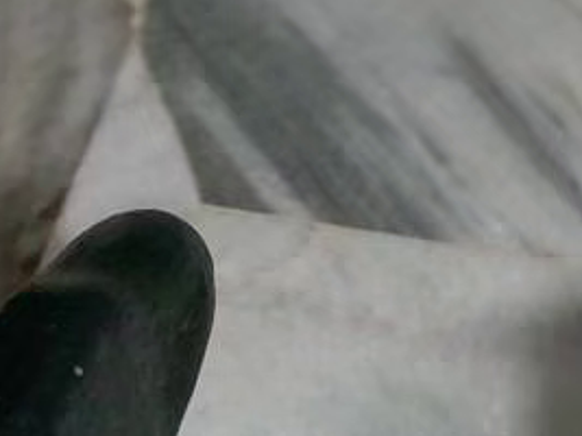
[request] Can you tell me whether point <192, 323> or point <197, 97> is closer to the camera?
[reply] Point <192, 323>
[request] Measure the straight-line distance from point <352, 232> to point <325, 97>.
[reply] 12.1 cm
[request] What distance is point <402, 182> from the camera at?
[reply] 73.9 cm
